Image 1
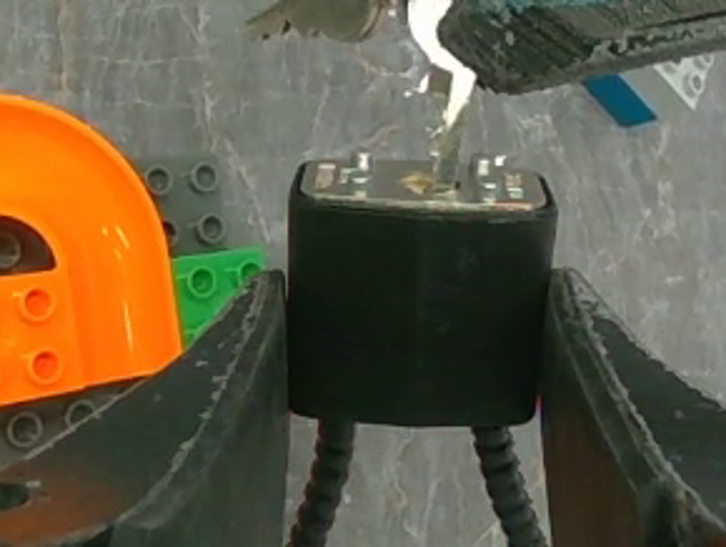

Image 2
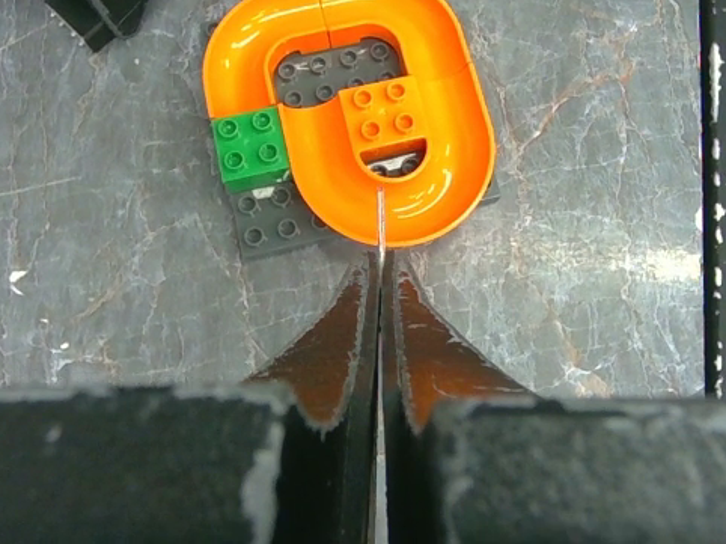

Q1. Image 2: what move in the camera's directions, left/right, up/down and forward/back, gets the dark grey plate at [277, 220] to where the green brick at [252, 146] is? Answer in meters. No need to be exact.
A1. left: 0.01 m, up: 0.03 m and back: 0.01 m

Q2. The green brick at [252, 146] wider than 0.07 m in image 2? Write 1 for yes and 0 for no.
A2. 0

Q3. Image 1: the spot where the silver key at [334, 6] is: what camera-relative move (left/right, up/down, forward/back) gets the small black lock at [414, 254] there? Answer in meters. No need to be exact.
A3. left: 0.01 m, up: 0.03 m and forward: 0.01 m

